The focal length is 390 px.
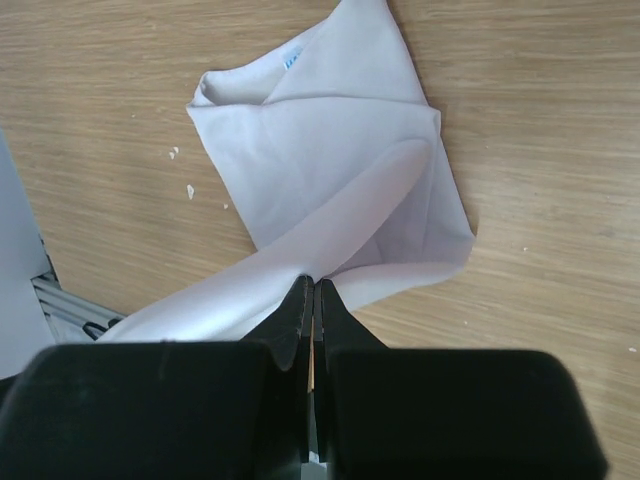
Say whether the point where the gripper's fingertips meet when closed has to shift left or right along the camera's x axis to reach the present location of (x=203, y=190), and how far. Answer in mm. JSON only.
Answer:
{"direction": "left", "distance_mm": 120}

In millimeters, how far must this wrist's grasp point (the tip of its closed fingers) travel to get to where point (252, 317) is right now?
56

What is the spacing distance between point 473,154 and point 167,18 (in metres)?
0.285

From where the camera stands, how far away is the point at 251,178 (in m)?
0.359

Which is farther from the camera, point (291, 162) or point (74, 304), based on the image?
point (74, 304)

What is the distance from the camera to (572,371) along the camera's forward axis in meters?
0.302

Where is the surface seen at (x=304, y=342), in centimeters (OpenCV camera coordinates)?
(-0.4, 2.2, 8.4)

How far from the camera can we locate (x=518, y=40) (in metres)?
0.233

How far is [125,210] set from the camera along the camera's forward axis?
48.2 cm

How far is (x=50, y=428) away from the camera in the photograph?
0.030 m

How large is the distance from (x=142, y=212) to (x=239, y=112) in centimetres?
21.4

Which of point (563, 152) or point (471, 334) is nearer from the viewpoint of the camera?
point (563, 152)

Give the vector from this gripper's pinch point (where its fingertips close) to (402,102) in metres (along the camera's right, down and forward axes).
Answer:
(0.059, -0.113, 0.120)

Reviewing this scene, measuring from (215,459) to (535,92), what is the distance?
0.901 feet

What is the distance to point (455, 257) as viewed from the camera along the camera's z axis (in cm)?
28.9

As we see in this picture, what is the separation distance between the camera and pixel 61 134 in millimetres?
479

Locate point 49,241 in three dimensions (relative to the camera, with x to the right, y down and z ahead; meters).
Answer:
(-0.425, 0.003, 0.606)

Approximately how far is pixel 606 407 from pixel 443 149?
238 millimetres

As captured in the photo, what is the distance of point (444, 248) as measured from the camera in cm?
29.2

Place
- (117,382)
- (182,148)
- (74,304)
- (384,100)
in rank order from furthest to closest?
1. (74,304)
2. (182,148)
3. (384,100)
4. (117,382)

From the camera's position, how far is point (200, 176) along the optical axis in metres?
0.400

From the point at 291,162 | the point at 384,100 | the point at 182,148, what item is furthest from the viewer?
the point at 182,148

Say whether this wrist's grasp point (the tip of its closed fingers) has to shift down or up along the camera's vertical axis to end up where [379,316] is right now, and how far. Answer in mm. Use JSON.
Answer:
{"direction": "down", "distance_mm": 54}

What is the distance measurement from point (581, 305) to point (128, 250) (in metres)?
0.502

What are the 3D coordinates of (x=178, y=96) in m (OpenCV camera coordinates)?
(-0.136, -0.136, 0.371)

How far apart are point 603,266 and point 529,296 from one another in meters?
0.052

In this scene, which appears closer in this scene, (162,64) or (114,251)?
(162,64)
